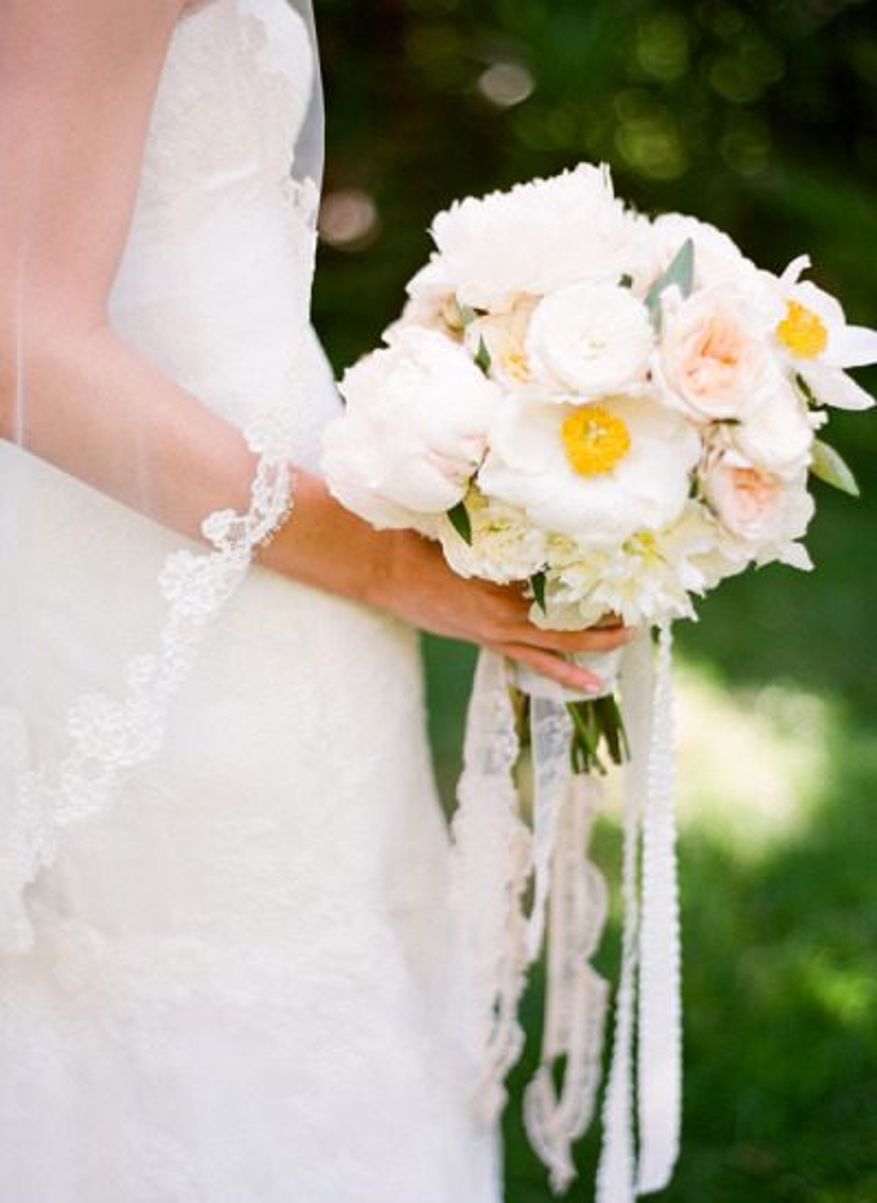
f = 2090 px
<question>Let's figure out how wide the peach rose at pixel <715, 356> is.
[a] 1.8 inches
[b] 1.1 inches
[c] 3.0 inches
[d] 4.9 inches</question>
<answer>[c]</answer>
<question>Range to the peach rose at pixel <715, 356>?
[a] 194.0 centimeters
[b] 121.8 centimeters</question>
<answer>[b]</answer>
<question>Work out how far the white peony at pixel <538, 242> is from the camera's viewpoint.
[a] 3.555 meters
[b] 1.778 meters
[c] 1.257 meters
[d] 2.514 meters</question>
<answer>[c]</answer>
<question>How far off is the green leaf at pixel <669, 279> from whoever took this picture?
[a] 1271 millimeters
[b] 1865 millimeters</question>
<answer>[a]</answer>
